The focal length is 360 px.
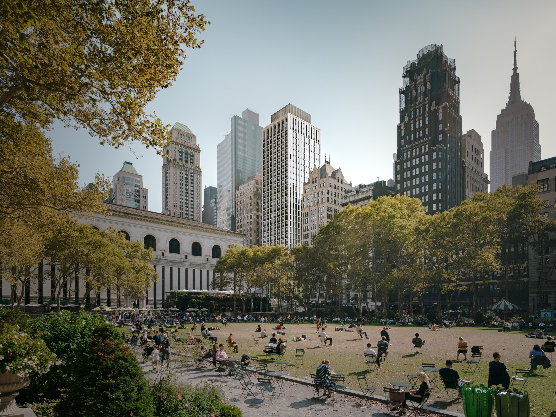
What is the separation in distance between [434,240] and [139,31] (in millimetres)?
49525

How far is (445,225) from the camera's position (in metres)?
50.0

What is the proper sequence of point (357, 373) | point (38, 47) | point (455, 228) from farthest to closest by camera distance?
point (455, 228)
point (357, 373)
point (38, 47)

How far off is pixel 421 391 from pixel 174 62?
12.6 metres

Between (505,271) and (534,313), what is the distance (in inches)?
532

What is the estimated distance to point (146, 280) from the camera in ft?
202

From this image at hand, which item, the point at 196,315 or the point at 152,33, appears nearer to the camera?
the point at 152,33

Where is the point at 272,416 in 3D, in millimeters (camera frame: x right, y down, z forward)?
(-139, 6329, 11023)

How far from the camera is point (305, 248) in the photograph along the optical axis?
200 feet

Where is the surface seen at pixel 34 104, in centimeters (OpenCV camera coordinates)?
(-1017, -436, 1544)

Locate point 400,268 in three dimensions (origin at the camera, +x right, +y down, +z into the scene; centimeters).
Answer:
(1863, 904, 5443)

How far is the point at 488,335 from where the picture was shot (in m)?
31.7

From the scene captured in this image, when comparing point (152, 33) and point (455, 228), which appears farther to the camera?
point (455, 228)

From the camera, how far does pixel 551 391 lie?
12.8 meters

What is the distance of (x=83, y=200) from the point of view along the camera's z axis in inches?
684

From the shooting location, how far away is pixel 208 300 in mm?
66692

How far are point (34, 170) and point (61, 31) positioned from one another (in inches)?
299

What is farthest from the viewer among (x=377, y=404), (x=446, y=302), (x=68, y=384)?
(x=446, y=302)

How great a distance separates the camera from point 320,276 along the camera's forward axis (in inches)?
2436

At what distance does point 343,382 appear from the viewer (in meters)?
14.3

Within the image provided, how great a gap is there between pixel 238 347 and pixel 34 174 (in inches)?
681

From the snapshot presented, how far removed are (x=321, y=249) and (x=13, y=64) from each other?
2049 inches

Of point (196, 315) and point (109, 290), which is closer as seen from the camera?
point (196, 315)
